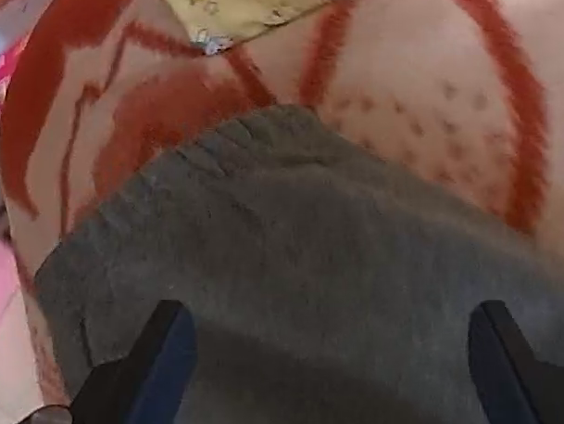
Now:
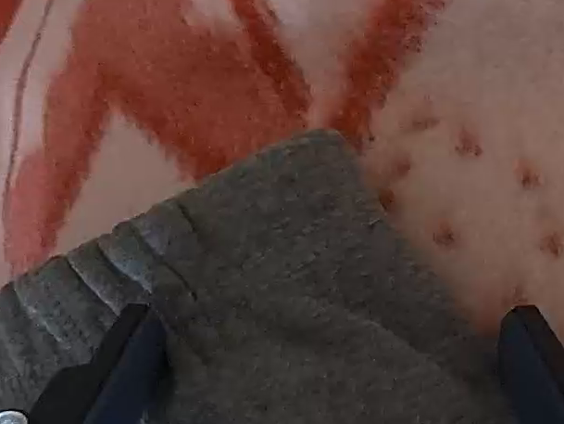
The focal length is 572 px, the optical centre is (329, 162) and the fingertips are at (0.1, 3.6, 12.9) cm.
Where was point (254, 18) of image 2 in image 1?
[246, 73]
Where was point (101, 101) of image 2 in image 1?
[146, 148]
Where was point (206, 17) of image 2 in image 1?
[218, 79]
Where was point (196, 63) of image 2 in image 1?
[214, 106]
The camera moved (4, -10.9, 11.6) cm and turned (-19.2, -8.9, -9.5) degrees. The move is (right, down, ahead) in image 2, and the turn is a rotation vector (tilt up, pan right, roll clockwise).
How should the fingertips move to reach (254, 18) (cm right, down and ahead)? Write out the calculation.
Match in image 1: (246, 73)
Lens distortion: small
Without the rotation = (246, 73) rotated by (19.2, 8.9, 9.5) degrees = (366, -147)
Shift in y = -147 − 18 = -165 px
Pixels from centre = -147 − 162 = -309 px
Depth = (focal length × move down − pixels from centre × move ahead) / shift = (572 × (-10.9) − (-309) × 11.6) / (-165) = (-6234.8 − (-3584.4)) / (-165) = -2650.4 / (-165) = 16.1 cm
Right of the camera ≈ -2.2 cm
Down from the camera ≈ -4.2 cm
From the fingertips = (right, down, depth) − fingertips = (-2.2, -4.2, 16.1) − (0.1, 3.6, 12.9) = (-2.3, -7.8, 3.2) cm
Would closing now pinch that exact spot? no
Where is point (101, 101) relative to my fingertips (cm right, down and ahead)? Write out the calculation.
Match in image 1: (146, 148)
Lens distortion: large, but it mostly cancels out here
Without the rotation = (146, 148) rotated by (19.2, 8.9, 9.5) degrees = (252, -73)
Shift in y = -73 − 101 = -174 px
Pixels from centre = -73 − 162 = -235 px
Depth = (focal length × move down − pixels from centre × move ahead) / shift = (572 × (-10.9) − (-235) × 11.6) / (-174) = (-6234.8 − (-2726)) / (-174) = -3508.8 / (-174) = 20.2 cm
Right of the camera ≈ -8.6 cm
Down from the camera ≈ -2.3 cm
From the fingertips = (right, down, depth) − fingertips = (-8.6, -2.3, 20.2) − (0.1, 3.6, 12.9) = (-8.7, -5.9, 7.3) cm
Would closing now pinch that exact spot? no
